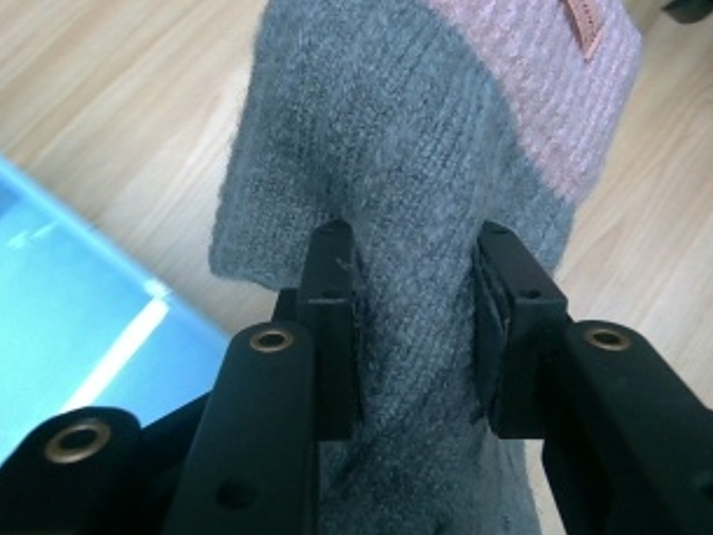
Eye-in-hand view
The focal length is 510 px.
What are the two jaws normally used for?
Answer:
Gripping and holding things
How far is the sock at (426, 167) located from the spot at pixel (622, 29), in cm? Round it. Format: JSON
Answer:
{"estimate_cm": 6}
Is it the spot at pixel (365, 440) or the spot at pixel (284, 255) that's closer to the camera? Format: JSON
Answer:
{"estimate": "spot at pixel (365, 440)"}
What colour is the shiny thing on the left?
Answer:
It is bright light blue.
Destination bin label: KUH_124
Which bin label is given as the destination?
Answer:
KUH_124
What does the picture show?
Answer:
A black gripper holds a grey-blue and pink knitted item above a pale wood-grain surface, with a shiny blue object at the left.
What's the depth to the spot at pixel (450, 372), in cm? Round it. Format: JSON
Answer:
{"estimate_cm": 9}
